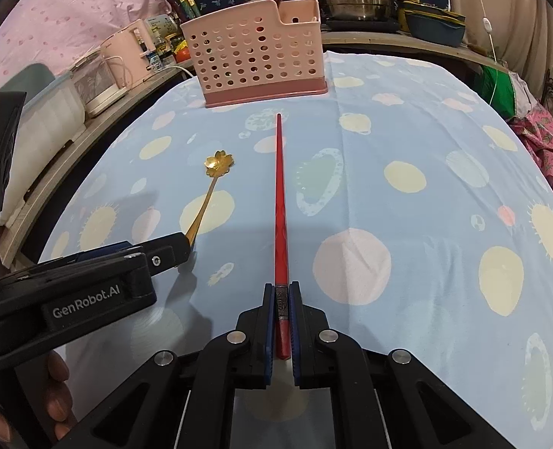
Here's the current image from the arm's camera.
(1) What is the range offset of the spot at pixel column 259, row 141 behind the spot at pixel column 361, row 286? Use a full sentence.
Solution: Compared with the spot at pixel column 361, row 286, the spot at pixel column 259, row 141 is farther from the lens by 0.105 meters.
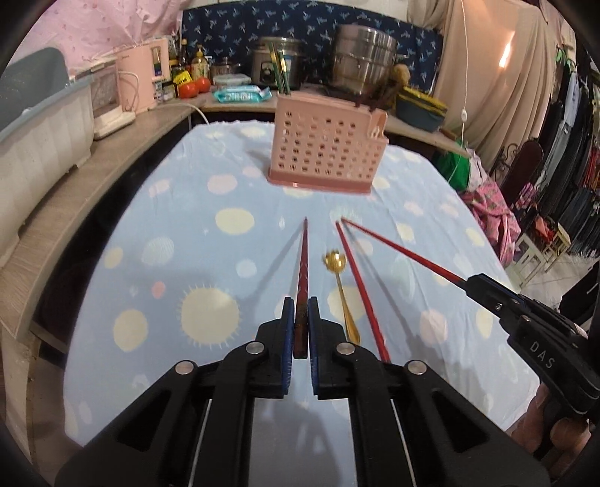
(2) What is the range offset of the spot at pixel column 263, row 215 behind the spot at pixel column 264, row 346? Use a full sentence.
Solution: Compared with the spot at pixel column 264, row 346, the spot at pixel column 263, row 215 is farther from the lens by 0.239 meters.
